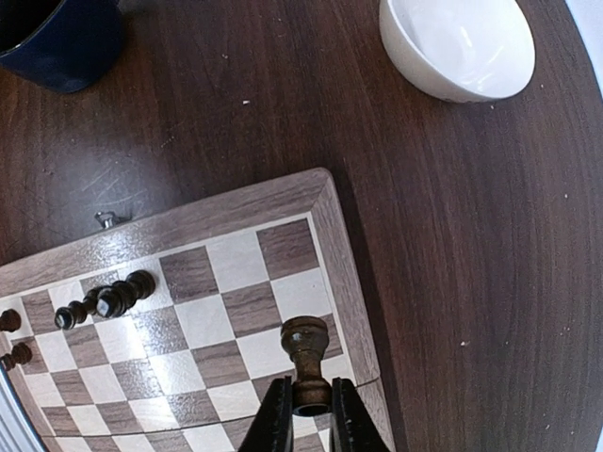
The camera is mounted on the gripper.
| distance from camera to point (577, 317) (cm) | 25.3 |
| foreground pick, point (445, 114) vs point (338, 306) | point (338, 306) |
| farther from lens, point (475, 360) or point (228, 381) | point (475, 360) |
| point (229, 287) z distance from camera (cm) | 18.1 |
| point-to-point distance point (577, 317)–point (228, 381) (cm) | 35.4 |
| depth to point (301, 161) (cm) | 20.9 |
